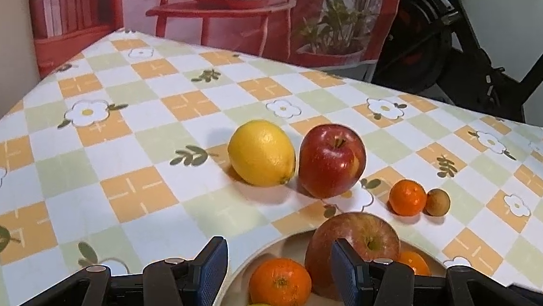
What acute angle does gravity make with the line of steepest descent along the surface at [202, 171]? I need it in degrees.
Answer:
around 90°
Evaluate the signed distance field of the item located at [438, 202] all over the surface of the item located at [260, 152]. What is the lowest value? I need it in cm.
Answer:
around 14 centimeters
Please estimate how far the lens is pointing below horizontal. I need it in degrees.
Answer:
around 38°
